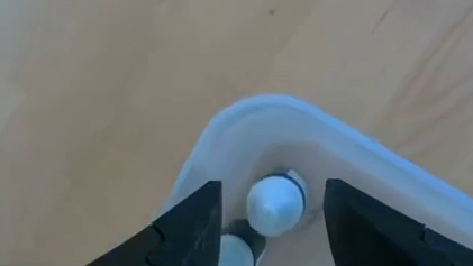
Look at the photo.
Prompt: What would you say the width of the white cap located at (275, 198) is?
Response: roughly 0.7in

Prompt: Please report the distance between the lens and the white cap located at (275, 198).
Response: roughly 4.4in

